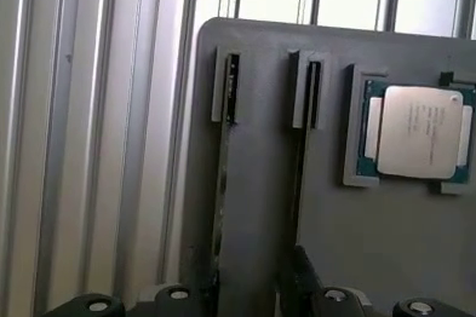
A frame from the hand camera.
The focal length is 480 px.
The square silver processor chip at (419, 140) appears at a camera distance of 22.0 cm.
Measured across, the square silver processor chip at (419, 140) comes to 3.8 cm.
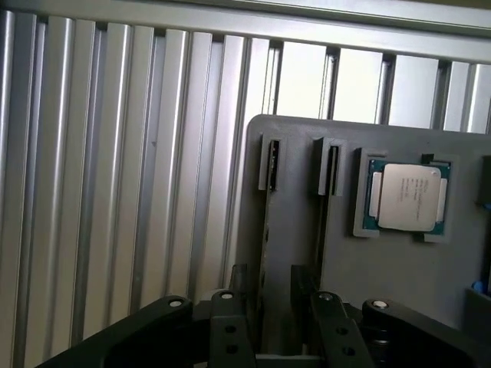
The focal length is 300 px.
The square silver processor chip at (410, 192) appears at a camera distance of 19.1 cm.
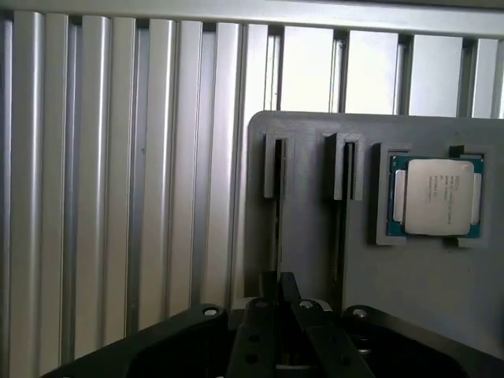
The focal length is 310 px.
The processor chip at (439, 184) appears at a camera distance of 16.9 cm.
